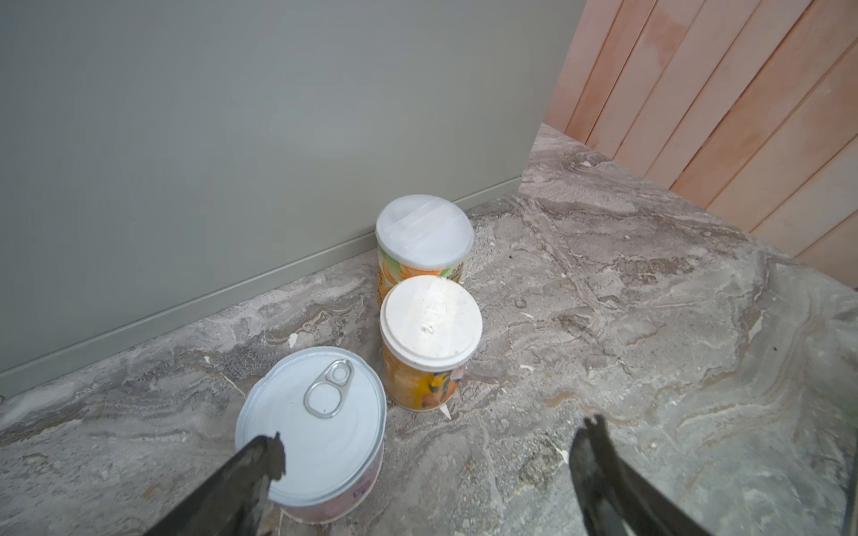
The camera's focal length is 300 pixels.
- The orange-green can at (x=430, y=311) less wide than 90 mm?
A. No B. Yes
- B. Yes
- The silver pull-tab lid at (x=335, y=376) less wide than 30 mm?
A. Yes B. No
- A. Yes
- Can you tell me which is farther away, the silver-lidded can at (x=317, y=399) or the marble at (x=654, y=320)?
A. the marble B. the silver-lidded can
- A. the marble
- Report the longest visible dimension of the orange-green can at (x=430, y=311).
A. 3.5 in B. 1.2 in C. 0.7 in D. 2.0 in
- A. 3.5 in
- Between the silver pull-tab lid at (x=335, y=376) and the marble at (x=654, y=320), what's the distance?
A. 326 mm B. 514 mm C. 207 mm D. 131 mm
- A. 326 mm
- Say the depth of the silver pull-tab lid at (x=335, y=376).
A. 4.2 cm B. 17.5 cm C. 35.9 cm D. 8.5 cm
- B. 17.5 cm
